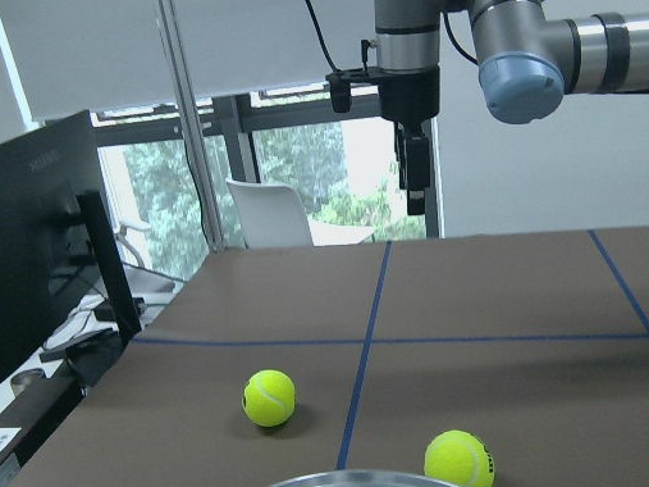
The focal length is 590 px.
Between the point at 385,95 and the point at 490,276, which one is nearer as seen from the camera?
the point at 385,95

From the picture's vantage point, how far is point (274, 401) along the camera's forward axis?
74.1 cm

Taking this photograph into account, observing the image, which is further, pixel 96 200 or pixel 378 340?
pixel 96 200

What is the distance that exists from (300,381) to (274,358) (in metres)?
0.09

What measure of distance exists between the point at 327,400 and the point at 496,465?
0.815ft

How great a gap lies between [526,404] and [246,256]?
83.5 centimetres

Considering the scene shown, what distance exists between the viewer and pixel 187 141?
123.0 centimetres

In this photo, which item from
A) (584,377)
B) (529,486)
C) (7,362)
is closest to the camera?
(529,486)

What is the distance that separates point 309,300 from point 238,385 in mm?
295

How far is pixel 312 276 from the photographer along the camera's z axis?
1.27 metres

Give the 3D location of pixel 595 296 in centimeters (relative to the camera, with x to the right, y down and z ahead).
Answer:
(45.8, 9.0, 100.6)

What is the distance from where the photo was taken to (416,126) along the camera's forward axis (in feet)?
2.41

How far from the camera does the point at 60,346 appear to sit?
1.18m

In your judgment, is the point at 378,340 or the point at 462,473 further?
the point at 378,340

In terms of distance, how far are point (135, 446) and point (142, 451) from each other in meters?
0.02

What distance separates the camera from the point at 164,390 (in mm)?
906

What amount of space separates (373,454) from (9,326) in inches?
21.87

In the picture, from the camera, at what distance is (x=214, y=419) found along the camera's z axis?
81.4cm

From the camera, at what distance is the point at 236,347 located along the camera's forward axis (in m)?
1.00

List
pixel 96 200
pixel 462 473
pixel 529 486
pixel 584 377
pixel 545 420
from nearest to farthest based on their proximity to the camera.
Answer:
pixel 462 473 → pixel 529 486 → pixel 545 420 → pixel 584 377 → pixel 96 200

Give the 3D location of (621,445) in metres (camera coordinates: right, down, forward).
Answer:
(0.330, 0.224, 0.663)

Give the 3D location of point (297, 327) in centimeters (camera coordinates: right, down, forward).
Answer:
(-4.7, 14.8, 104.7)

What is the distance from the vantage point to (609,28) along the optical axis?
2.008 ft
